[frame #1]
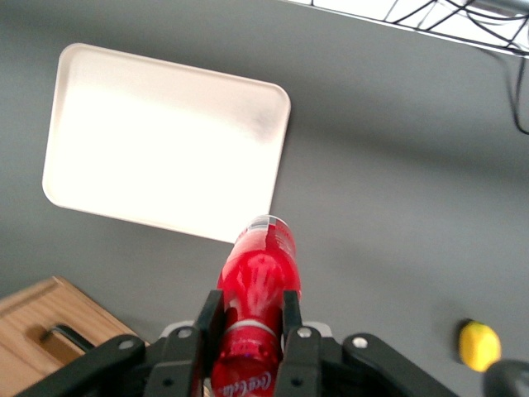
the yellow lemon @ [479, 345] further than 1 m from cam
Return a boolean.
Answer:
false
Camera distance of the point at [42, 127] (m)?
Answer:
around 0.526 m
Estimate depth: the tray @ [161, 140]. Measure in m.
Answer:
around 0.526 m
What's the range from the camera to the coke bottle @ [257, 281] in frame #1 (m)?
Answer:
around 0.159 m
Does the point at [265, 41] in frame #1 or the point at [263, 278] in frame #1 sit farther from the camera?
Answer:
the point at [265, 41] in frame #1
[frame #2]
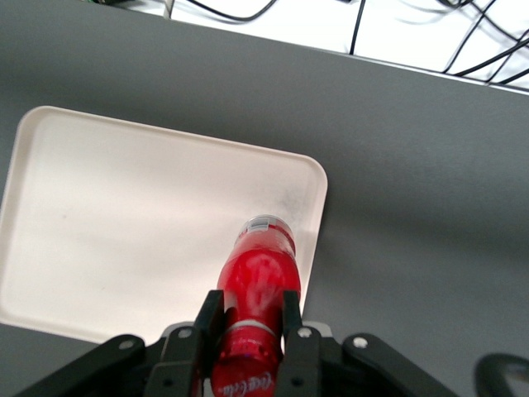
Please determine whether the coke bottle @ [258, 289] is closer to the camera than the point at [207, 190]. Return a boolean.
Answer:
true
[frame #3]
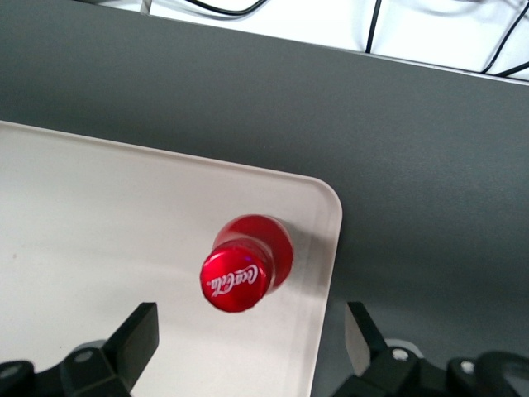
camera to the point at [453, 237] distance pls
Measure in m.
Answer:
around 0.303 m
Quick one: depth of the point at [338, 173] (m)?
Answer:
around 0.308 m
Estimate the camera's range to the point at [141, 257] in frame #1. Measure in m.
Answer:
around 0.548 m
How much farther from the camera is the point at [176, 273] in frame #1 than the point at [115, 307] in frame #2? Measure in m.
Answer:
0.166 m
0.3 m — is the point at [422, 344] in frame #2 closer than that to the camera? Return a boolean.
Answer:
false
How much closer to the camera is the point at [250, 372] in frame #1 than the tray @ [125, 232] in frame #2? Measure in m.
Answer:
0.272 m
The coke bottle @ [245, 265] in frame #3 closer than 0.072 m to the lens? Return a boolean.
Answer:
false
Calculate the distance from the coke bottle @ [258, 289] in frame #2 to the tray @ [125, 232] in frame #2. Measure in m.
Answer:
around 0.285 m
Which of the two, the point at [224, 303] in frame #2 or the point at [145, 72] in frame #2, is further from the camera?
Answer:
the point at [145, 72] in frame #2
